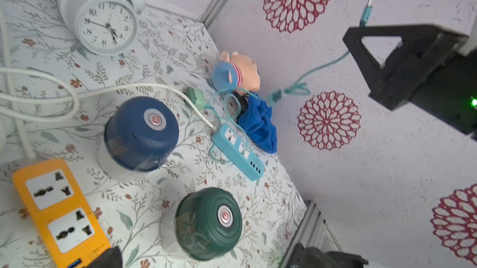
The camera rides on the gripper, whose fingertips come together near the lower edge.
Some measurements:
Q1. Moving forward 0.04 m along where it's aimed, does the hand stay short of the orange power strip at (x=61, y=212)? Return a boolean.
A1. True

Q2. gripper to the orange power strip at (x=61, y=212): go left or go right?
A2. Left.

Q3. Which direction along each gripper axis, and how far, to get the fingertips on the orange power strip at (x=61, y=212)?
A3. 0.171 m left, 0.069 m down, 0.099 m forward.

